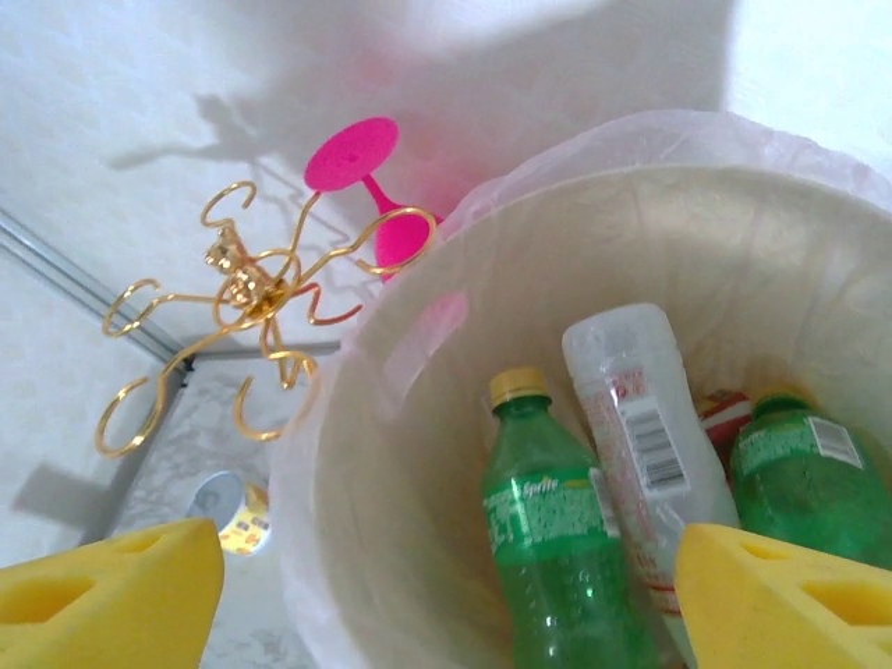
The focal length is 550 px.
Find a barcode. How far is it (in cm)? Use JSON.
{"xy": [641, 418], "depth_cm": 25.7}
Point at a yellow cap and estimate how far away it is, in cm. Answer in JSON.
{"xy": [519, 385], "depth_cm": 28.9}
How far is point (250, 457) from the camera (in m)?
0.683
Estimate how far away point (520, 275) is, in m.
0.317
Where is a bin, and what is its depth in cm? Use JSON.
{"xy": [404, 528], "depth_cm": 29.1}
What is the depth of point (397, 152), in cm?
44.6
